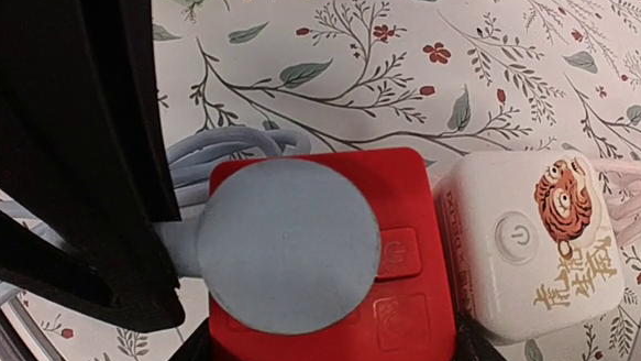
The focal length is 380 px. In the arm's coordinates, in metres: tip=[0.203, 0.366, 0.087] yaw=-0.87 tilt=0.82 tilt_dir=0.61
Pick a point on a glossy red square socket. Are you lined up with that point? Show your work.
Glossy red square socket: at (399, 331)
Spot straight below the gripper: (333, 335)
Gap right in the picture ~ 0.014 m
Gap up in the picture ~ 0.003 m
Picture right, in the arm's axes = (cos(yaw), sin(yaw)) = (cos(-0.87), sin(-0.87)) = (0.645, -0.764)
Picture up, in the arm's axes = (-sin(yaw), cos(yaw)) = (0.764, 0.645)
Move = gap right * picture right + gap up * picture up = 0.014 * (0.645, -0.764) + 0.003 * (0.764, 0.645) = (0.011, -0.009) m
Target = tip + move = (0.203, 0.366) + (0.011, -0.009) = (0.214, 0.357) m
Distance to move = sqrt(0.011**2 + (-0.009)**2) = 0.014 m
Lined up (within 0.02 m)? 0.014 < 0.02, so yes
